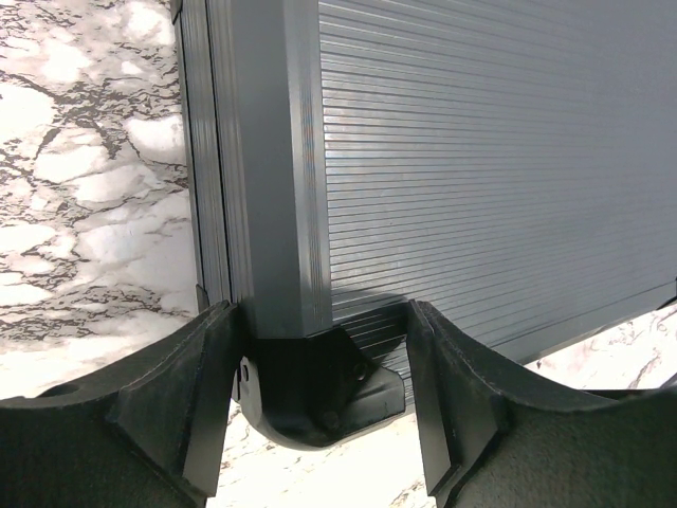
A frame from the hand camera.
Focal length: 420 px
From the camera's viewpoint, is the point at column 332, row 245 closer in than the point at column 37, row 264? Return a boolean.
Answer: true
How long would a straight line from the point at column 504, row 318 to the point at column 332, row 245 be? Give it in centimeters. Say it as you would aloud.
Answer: ten centimetres
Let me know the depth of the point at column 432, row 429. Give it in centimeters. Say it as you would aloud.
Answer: eleven centimetres
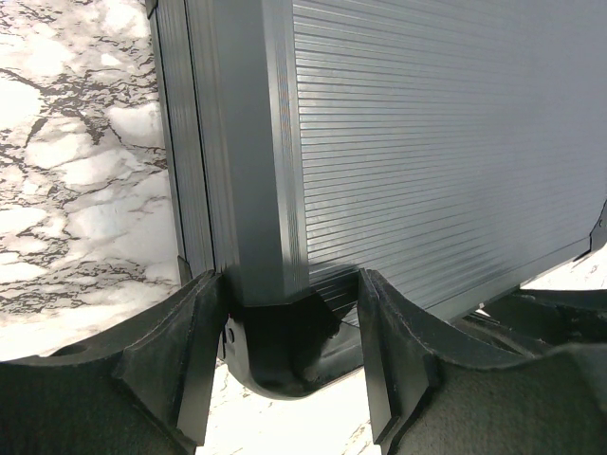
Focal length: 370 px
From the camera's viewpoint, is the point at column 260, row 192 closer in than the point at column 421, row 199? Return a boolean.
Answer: true
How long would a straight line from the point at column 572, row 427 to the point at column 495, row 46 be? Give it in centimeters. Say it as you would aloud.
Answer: eighteen centimetres
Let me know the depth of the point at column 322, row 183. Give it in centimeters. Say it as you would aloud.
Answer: thirteen centimetres
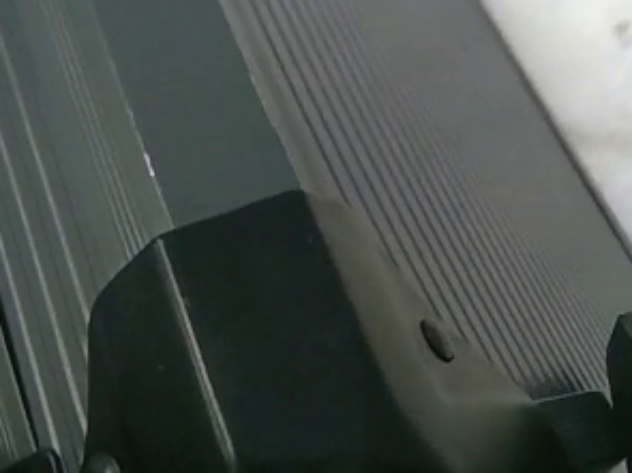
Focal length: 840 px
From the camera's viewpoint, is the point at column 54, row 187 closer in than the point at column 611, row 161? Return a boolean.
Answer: true
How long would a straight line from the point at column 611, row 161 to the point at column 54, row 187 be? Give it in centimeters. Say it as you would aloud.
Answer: twenty-seven centimetres
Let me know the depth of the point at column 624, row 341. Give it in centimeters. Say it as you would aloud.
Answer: thirteen centimetres
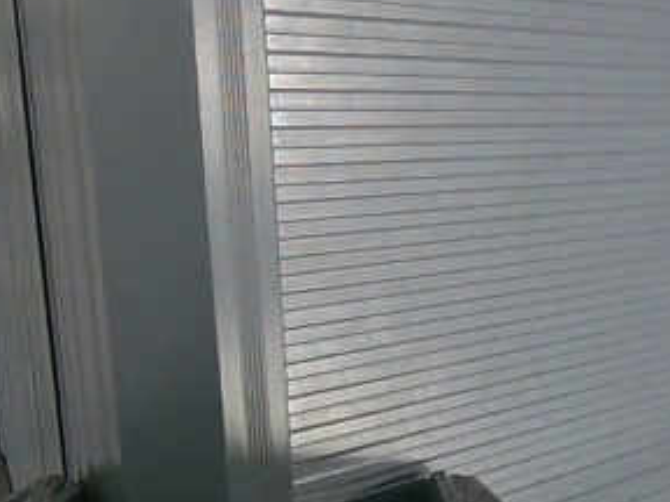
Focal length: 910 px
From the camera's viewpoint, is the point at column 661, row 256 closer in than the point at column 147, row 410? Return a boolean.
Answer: false
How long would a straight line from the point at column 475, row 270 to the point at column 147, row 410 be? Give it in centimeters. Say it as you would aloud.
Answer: six centimetres
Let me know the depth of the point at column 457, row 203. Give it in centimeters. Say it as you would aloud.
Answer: fourteen centimetres
